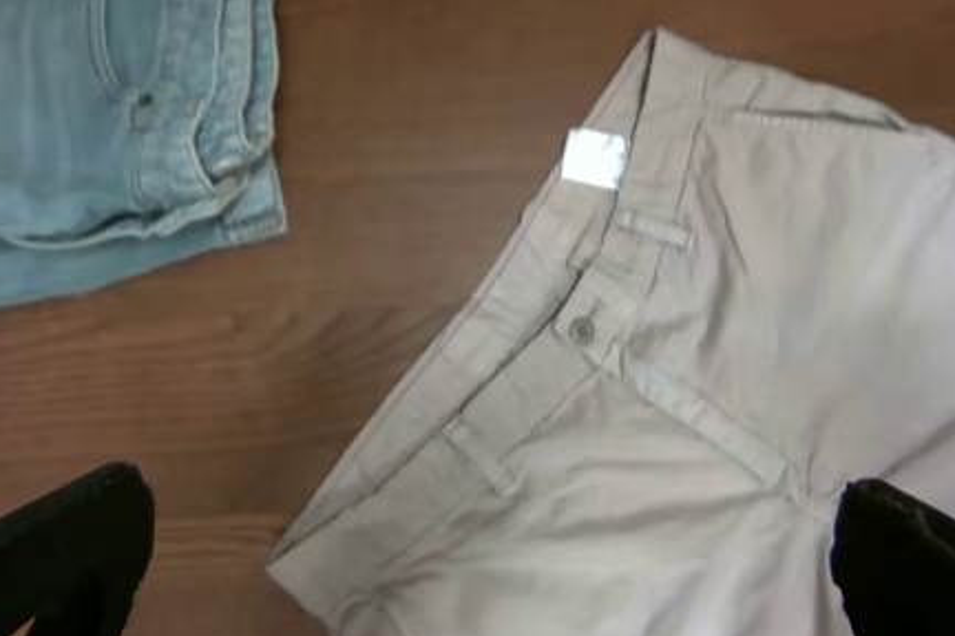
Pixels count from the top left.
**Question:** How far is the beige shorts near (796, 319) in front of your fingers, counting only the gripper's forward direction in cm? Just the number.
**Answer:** 34.4

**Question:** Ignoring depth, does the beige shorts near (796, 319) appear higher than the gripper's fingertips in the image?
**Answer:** yes

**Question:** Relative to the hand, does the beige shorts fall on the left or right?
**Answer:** right

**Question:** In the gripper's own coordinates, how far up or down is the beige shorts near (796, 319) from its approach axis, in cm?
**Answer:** down: 18.1

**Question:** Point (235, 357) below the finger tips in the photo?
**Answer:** no

